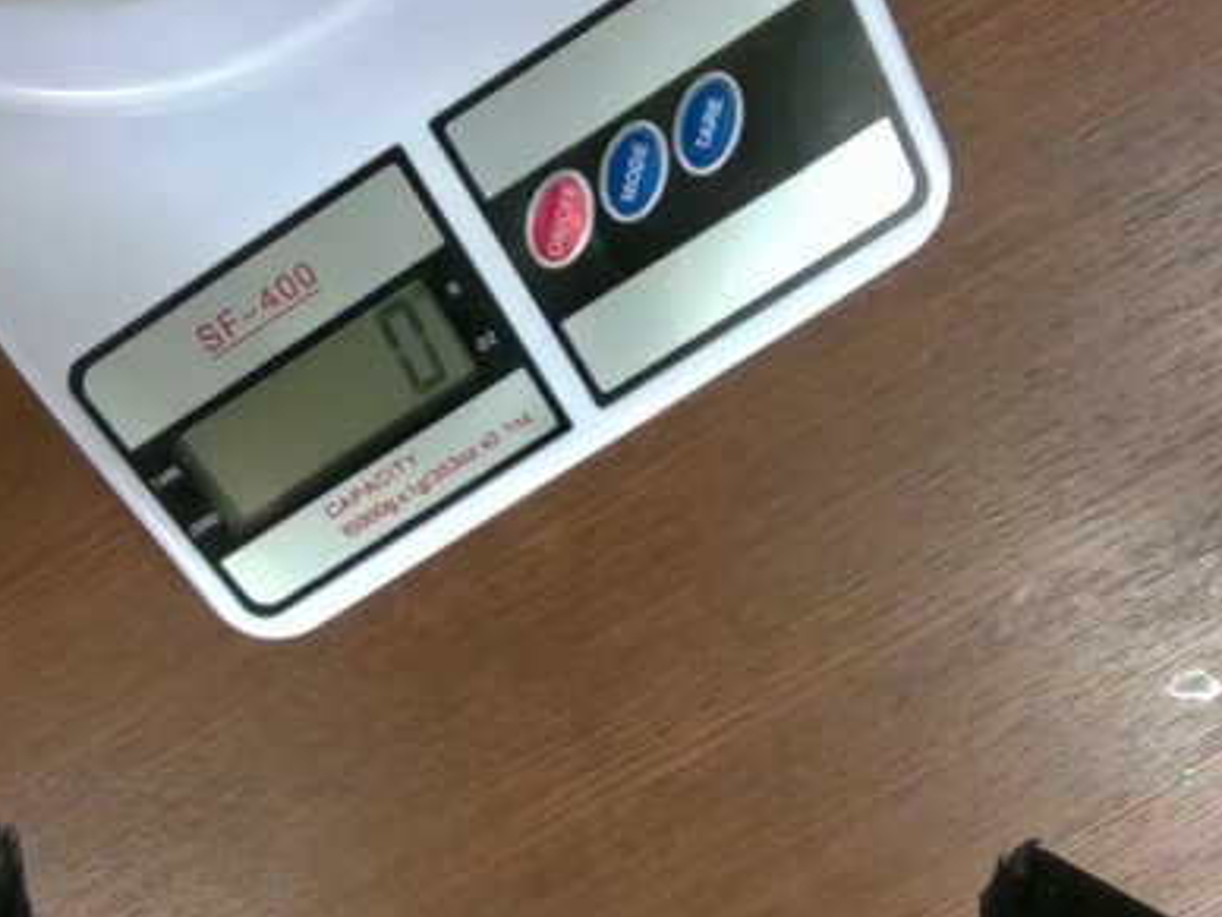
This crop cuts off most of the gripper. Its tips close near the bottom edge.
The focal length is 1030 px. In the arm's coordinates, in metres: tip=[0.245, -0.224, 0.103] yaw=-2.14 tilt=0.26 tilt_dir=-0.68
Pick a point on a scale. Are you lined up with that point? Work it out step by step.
Scale: at (370, 219)
Going straight down, the gripper lands at: (499, 590)
Gap right in the picture: about -0.023 m
Gap up in the picture: about 0.069 m
Picture right, in the arm's axes = (cos(yaw), sin(yaw)) = (cos(-2.14), sin(-2.14)) = (-0.539, -0.842)
Picture up, in the arm's axes = (-sin(yaw), cos(yaw)) = (0.842, -0.539)
Move = gap right * picture right + gap up * picture up = -0.023 * (-0.539, -0.842) + 0.069 * (0.842, -0.539) = (0.070, -0.018) m
Target = tip + move = (0.245, -0.224) + (0.070, -0.018) = (0.315, -0.242) m
Length of the move = sqrt(0.070^2 + (-0.018)^2) = 0.072 m
Lined up (within 0.02 m)? 0.072 >= 0.02, so no
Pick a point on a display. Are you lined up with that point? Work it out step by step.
Display: at (388, 363)
Going straight down, the gripper lands at: (499, 590)
Gap right in the picture: about -0.020 m
Gap up in the picture: about 0.046 m
Picture right, in the arm's axes = (cos(yaw), sin(yaw)) = (cos(-2.14), sin(-2.14)) = (-0.539, -0.842)
Picture up, in the arm's axes = (-sin(yaw), cos(yaw)) = (0.842, -0.539)
Move = gap right * picture right + gap up * picture up = -0.020 * (-0.539, -0.842) + 0.046 * (0.842, -0.539) = (0.050, -0.008) m
Target = tip + move = (0.245, -0.224) + (0.050, -0.008) = (0.295, -0.232) m
Length of the move = sqrt(0.050^2 + (-0.008)^2) = 0.051 m
Lined up (within 0.02 m)? 0.051 >= 0.02, so no
